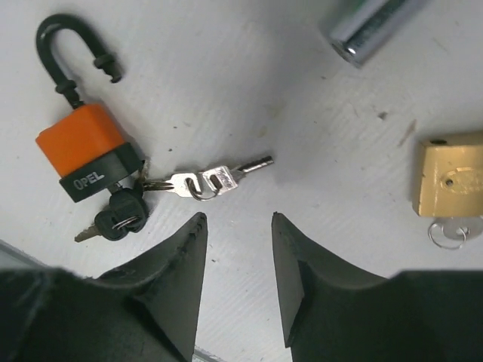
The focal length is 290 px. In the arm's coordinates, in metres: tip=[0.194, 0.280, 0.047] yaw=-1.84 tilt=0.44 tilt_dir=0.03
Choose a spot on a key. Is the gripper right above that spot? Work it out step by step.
Key: at (222, 179)
Spot straight below the gripper: (246, 191)
Offset right in the image: about -0.014 m
Offset up in the image: about 0.009 m
Image right, in the arm's axes = (cos(yaw), sin(yaw)) = (cos(-1.84), sin(-1.84)) = (-0.266, -0.964)
Image up, in the arm's axes = (-sin(yaw), cos(yaw)) = (0.964, -0.266)
Move = offset right * image right + offset up * image up = -0.014 * (-0.266, -0.964) + 0.009 * (0.964, -0.266) = (0.012, 0.011) m
Goal = tip + move = (0.194, 0.280) + (0.012, 0.011) = (0.206, 0.291) m
Length of the move = sqrt(0.012^2 + 0.011^2) = 0.016 m
Lined up (within 0.02 m)? 0.016 < 0.02, so yes
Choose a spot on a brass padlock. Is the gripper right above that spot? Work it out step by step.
Brass padlock: at (448, 185)
Spot straight below the gripper: (246, 191)
Offset right in the image: about 0.099 m
Offset up in the image: about 0.020 m
Image right, in the arm's axes = (cos(yaw), sin(yaw)) = (cos(-1.84), sin(-1.84)) = (-0.266, -0.964)
Image up, in the arm's axes = (-sin(yaw), cos(yaw)) = (0.964, -0.266)
Move = offset right * image right + offset up * image up = 0.099 * (-0.266, -0.964) + 0.020 * (0.964, -0.266) = (-0.007, -0.101) m
Goal = tip + move = (0.194, 0.280) + (-0.007, -0.101) = (0.187, 0.179) m
Length of the move = sqrt((-0.007)^2 + (-0.101)^2) = 0.101 m
Lined up (within 0.02 m)? 0.101 >= 0.02, so no
